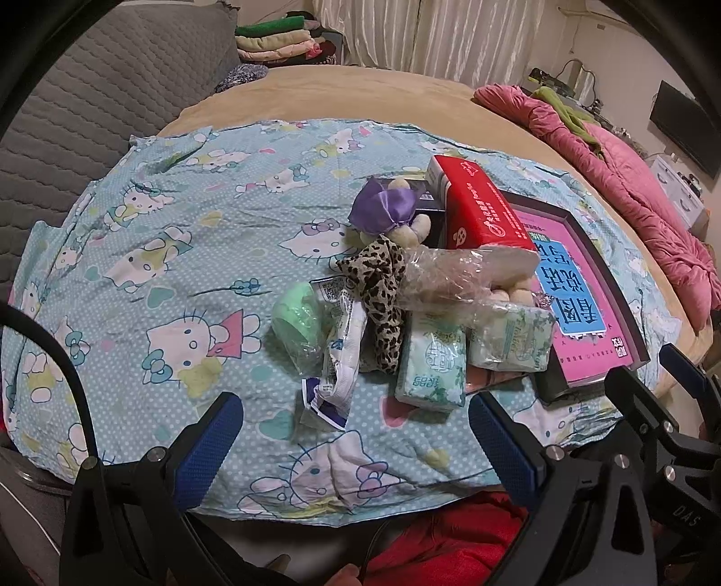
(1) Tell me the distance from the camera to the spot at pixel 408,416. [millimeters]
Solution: ~202 millimetres
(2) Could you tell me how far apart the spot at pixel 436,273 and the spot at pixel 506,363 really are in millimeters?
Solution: ~93 millimetres
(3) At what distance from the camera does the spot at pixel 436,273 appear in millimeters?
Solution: ~187 millimetres
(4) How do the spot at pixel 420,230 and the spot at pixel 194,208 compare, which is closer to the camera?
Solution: the spot at pixel 420,230
